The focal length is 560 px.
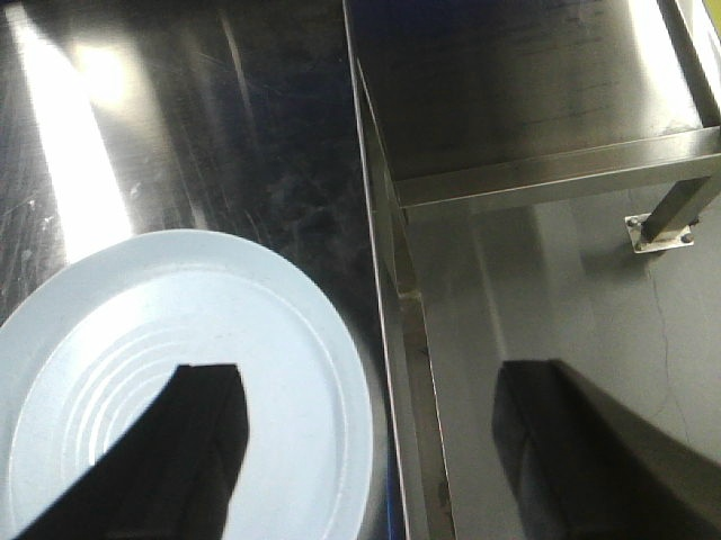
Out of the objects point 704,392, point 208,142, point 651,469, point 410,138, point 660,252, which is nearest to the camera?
point 651,469

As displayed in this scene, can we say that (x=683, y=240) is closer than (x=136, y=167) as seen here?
No

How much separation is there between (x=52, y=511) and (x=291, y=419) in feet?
0.560

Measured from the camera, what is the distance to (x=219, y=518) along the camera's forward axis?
91mm

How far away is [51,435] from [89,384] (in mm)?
27

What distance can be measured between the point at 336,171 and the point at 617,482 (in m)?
0.219

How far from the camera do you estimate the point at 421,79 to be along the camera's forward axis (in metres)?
0.814

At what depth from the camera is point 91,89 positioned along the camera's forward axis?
331 millimetres

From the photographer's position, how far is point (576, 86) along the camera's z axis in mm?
757

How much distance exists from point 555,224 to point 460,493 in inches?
20.42

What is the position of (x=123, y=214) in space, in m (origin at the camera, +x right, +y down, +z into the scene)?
(-0.124, -0.019, 0.294)

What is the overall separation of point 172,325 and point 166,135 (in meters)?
0.111

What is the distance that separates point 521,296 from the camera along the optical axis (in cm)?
103.6

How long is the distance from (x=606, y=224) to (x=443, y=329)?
0.362 m

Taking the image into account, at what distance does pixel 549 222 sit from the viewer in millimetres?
1080

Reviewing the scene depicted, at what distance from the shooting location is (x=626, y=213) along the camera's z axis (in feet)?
3.449

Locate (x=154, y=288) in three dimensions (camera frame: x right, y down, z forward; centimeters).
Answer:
(-9.7, 1.8, 26.7)

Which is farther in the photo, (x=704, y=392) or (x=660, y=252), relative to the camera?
(x=660, y=252)

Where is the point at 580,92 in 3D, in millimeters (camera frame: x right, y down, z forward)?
(292, -209, 751)

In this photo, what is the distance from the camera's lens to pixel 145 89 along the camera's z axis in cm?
32.3

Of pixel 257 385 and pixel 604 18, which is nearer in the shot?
pixel 257 385

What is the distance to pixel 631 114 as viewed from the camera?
0.724 meters

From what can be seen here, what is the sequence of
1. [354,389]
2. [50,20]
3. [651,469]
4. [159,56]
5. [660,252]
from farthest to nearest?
[660,252] → [50,20] → [159,56] → [354,389] → [651,469]
